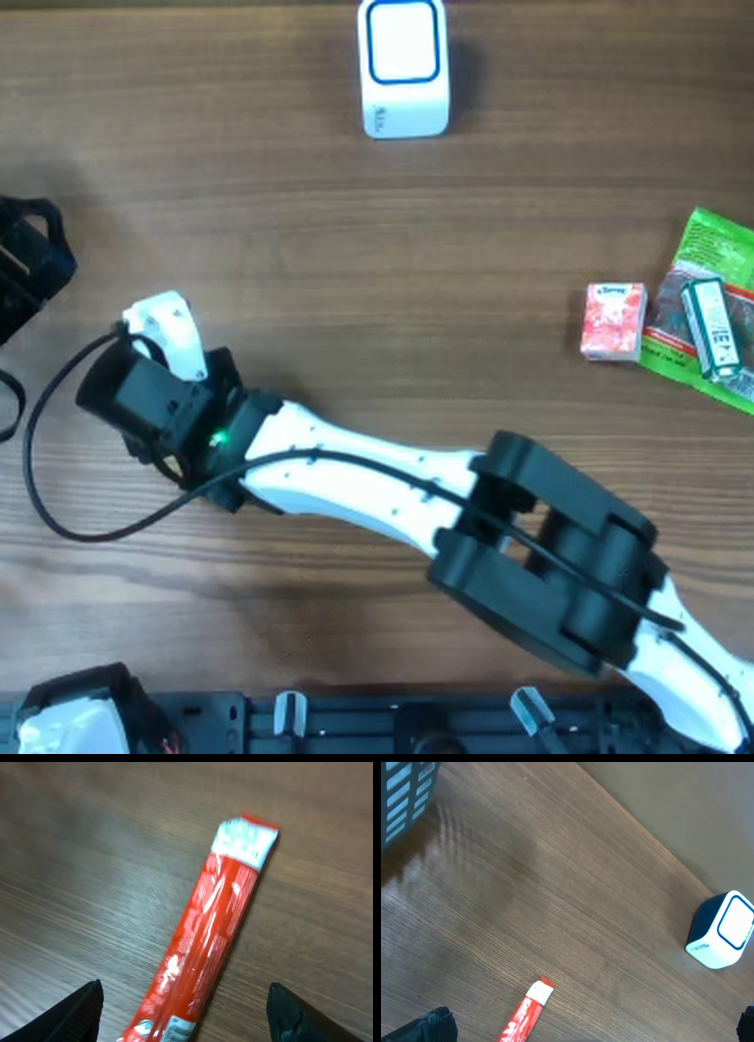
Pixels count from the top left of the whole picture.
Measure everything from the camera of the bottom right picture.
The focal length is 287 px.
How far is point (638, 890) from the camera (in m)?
0.502
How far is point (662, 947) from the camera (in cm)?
49.7
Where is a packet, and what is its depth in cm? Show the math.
Location: (521, 1024)
Opposite edges: (509, 1020), (530, 1031)
Span in pixels = √((530 − 509)² + (1031 − 1020)²) = 24 px
Real span ≈ 2.8 cm
Distance = focal length × real span / span in pixels = 287 × 2.8 / 24 = 33.5 cm
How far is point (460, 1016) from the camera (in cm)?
31.1
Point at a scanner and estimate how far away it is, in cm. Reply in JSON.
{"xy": [723, 929], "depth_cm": 48.9}
